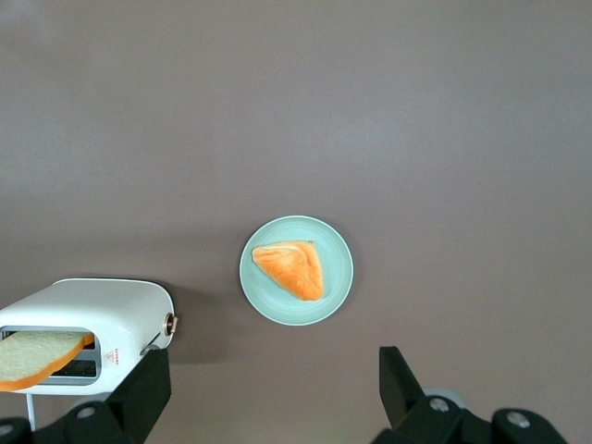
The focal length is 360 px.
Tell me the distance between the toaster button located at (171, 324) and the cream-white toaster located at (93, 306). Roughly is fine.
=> 0.14 metres.
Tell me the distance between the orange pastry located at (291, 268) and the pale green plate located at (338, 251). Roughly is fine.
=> 0.09 metres.
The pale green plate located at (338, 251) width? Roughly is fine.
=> 0.20 metres.
